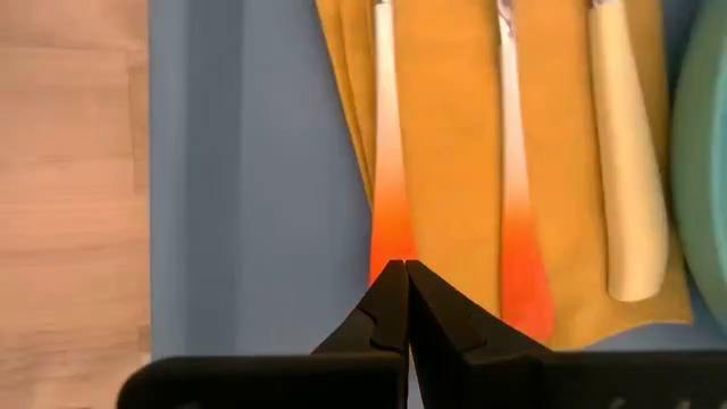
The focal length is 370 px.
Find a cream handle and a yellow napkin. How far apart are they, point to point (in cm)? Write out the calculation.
Cream handle: pixel (625, 159), depth ≈ 13.4 cm
Yellow napkin: pixel (456, 148), depth ≈ 13.1 cm
Offset in the image plane ≈ 6.3 cm
Depth offset = 13.4 − 13.1 = 0.3 cm
Distance = √(offset in the image plane² + depth offset²) = √(6.3² + 0.3²) = 6.3 cm
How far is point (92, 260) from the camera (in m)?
0.122
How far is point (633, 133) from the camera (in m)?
0.133
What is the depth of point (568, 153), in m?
0.138
